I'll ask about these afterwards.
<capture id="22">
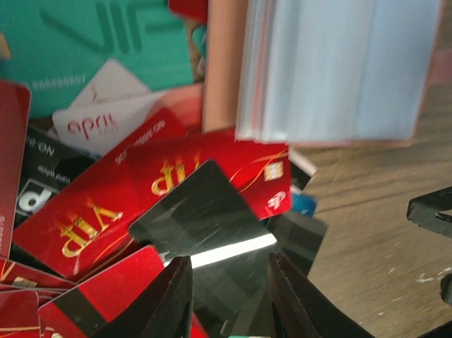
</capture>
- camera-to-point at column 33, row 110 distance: 4.4 inches
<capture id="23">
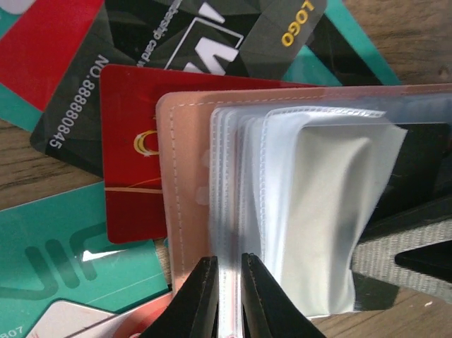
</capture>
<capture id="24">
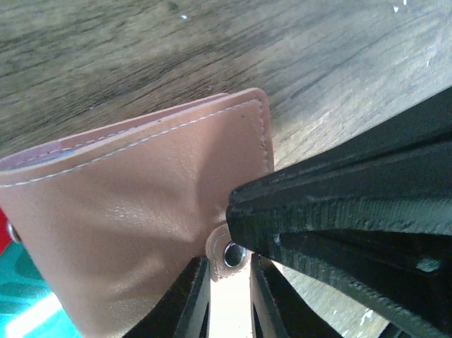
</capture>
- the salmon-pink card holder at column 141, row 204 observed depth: 3.0 inches
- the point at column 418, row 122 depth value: 2.6 inches
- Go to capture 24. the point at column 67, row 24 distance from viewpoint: 2.7 inches
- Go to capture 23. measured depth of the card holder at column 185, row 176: 3.4 inches
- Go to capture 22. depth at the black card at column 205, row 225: 5.7 inches
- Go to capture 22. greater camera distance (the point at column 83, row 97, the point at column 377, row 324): The point at column 377, row 324
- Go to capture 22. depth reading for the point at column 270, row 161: 6.0 inches
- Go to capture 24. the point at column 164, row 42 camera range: 3.3 inches
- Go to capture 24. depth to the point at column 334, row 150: 2.9 inches
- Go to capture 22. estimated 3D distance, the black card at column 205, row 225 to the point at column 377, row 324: 8.7 inches
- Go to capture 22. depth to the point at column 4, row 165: 4.1 inches
